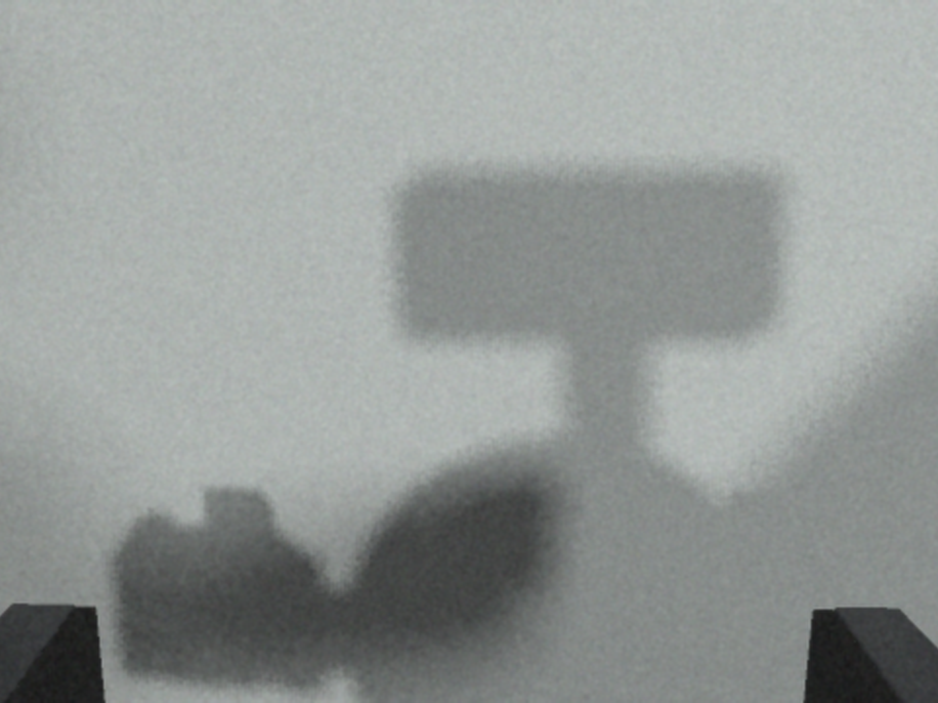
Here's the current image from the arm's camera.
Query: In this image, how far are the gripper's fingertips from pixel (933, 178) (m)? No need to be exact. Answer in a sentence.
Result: Distance from the claw tips to pixel (933, 178) is estimated at 0.12 m.
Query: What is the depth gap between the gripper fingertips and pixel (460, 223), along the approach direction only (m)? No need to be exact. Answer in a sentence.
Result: Projected onto the approach axis, the distance from the fingertips to pixel (460, 223) comes to 0.07 m.
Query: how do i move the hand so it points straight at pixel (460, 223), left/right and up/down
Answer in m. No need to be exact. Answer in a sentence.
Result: To line the gripper up with pixel (460, 223), it should move 0.00 m to the right and 0.05 m up.
